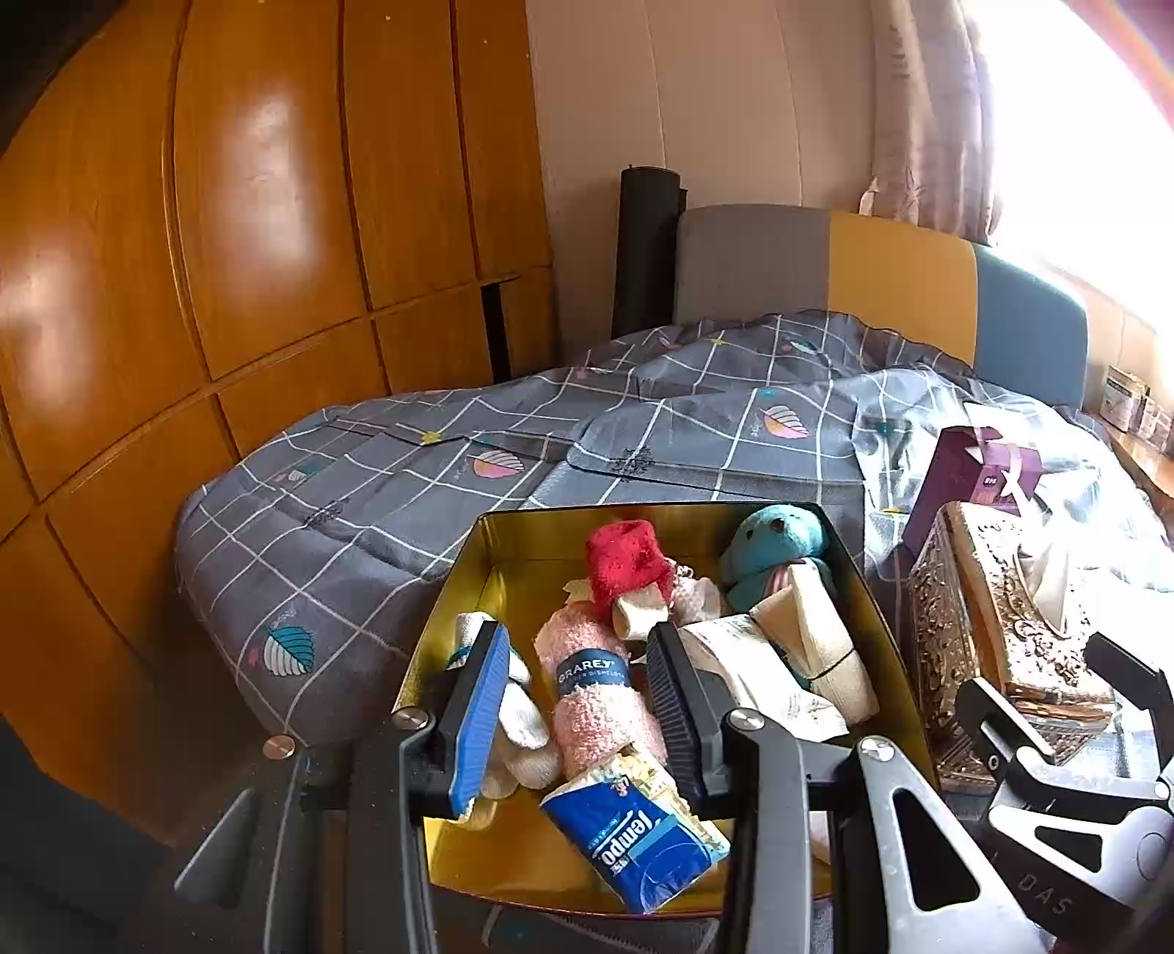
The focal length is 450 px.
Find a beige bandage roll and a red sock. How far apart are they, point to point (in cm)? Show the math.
Beige bandage roll: pixel (815, 639), depth ≈ 22.5 cm
Red sock: pixel (624, 558), depth ≈ 28.8 cm
Offset across the image ≈ 11.4 cm
Depth offset = 28.8 − 22.5 = 6.3 cm
Total distance = √(offset across the image² + depth offset²) = √(11.4² + 6.3²) = 13.0 cm
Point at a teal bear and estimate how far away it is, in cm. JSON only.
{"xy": [771, 543], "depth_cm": 28.6}
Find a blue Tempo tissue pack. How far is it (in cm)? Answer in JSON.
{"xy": [639, 837], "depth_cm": 15.4}
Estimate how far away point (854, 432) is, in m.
0.535
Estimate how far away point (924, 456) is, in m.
0.468
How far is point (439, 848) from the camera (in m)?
0.191
